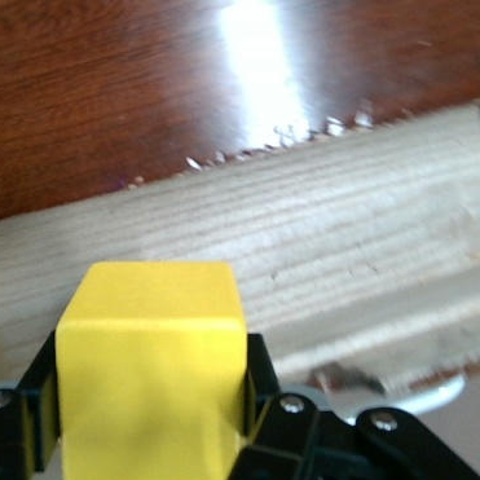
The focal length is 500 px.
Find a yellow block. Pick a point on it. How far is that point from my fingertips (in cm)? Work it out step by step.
Where the fingertips would meet: at (160, 360), depth ≈ 16.4 cm
Yellow block: at (152, 337), depth ≈ 13.2 cm
Forward = object depth - fingertip depth = 13.2 - 16.4 = -3.2 cm
Right of the fingertips ≈ 0.0 cm
Down from the fingertips ≈ -1.8 cm
Distance = √(forward² + right² + down²) = √((-3.2)² + 0.0² + (-1.8)²) = 3.7 cm
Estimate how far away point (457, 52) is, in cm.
19.8
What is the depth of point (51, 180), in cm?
18.1
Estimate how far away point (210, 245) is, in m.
0.271
